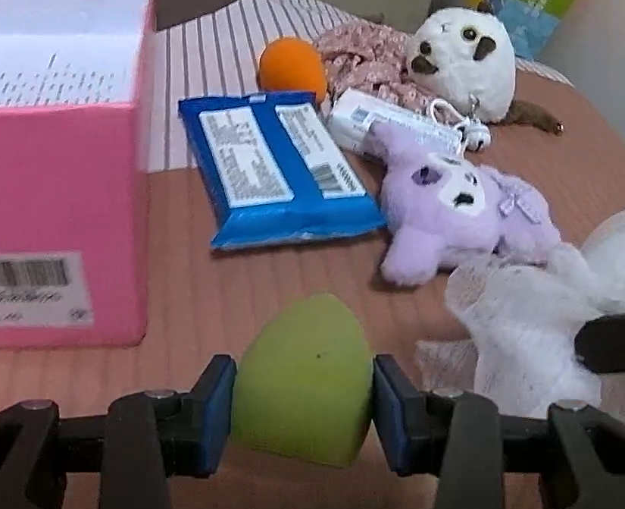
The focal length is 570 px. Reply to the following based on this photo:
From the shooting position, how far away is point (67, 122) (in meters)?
0.13

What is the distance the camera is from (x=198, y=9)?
444 mm

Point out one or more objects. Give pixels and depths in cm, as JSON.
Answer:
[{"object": "bed", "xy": [556, 163], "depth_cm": 37.9}]

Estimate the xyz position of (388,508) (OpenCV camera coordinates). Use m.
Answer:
(0.027, 0.089, 0.184)

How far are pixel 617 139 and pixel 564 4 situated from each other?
1.400ft

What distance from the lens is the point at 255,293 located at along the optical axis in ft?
0.80

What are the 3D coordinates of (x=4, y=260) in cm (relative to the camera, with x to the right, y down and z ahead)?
(-9.8, 0.3, 16.2)

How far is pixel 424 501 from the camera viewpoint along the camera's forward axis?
0.19m

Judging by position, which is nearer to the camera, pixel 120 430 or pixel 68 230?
pixel 120 430

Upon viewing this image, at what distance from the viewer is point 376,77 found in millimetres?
355

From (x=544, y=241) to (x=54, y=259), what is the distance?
0.23 metres

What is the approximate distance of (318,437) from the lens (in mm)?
132

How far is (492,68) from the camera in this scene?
34.6cm

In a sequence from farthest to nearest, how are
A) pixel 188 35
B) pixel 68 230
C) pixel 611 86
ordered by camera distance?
pixel 611 86, pixel 188 35, pixel 68 230

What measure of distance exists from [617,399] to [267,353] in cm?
11.4

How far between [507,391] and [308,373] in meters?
0.07

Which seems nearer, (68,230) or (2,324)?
(68,230)

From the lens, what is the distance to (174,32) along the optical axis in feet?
1.34
